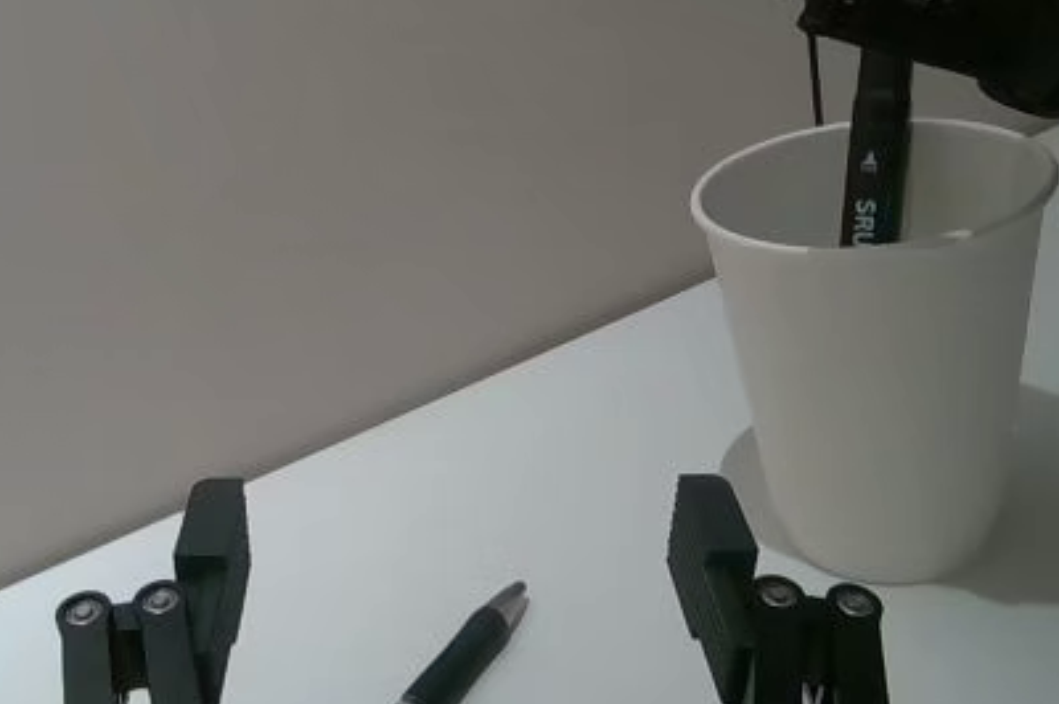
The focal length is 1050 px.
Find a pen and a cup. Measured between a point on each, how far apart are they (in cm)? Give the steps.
Pen: pixel (435, 694), depth ≈ 28.7 cm
Cup: pixel (877, 350), depth ≈ 25.2 cm
Offset in the image plane ≈ 14.4 cm
Depth offset = 28.7 - 25.2 = 3.5 cm
Distance = √(offset in the image plane² + depth offset²) = √(14.4² + 3.5²) = 14.8 cm
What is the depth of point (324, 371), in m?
0.43
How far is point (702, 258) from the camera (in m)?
0.49
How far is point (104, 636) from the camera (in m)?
0.14
